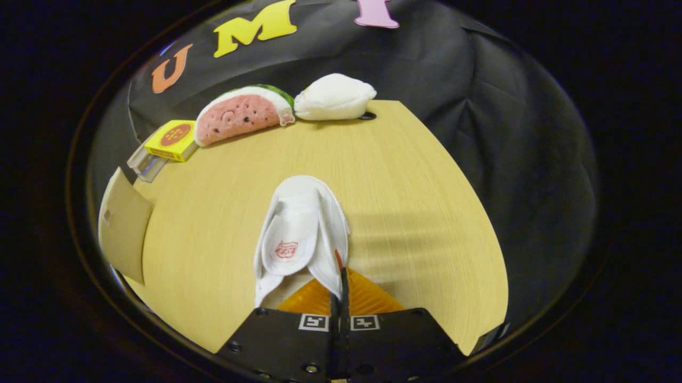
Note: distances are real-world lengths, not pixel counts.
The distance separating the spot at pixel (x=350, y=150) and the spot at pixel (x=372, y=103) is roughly 12.1 inches.
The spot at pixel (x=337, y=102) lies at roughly 12.5 inches from the camera.
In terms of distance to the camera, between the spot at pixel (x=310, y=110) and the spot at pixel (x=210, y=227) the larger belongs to the spot at pixel (x=310, y=110).
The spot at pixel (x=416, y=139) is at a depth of 12.7 inches.
